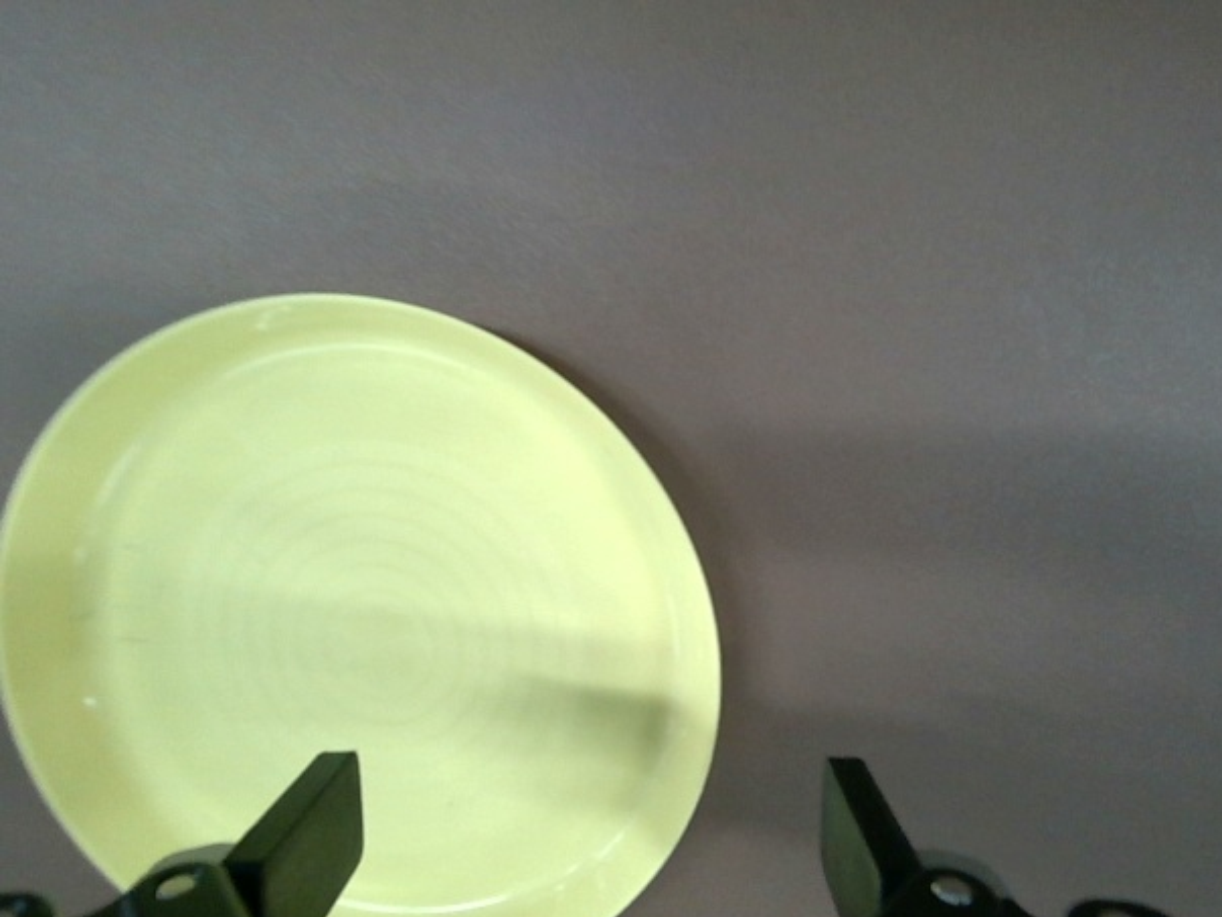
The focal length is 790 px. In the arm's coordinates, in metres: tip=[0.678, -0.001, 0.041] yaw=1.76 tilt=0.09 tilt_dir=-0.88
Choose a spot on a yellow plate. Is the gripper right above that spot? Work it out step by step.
Yellow plate: pixel (355, 626)
Going straight down, the gripper lands at: (622, 691)
Gap right in the picture ≈ -0.071 m
Gap up in the picture ≈ 0.016 m
Picture right, in the arm's axes = (cos(yaw), sin(yaw)) = (cos(1.76), sin(1.76)) = (-0.188, 0.982)
Picture up, in the arm's axes = (-sin(yaw), cos(yaw)) = (-0.982, -0.188)
Move = gap right · picture right + gap up · picture up = -0.071 · (-0.188, 0.982) + 0.016 · (-0.982, -0.188) = (-0.002, -0.073) m
Target = tip + move = (0.678, -0.001) + (-0.002, -0.073) = (0.676, -0.074) m
Distance to move = √((-0.002)² + (-0.073)²) = 0.073 m
Lined up (within 0.02 m)? 0.073 ≥ 0.02, so no
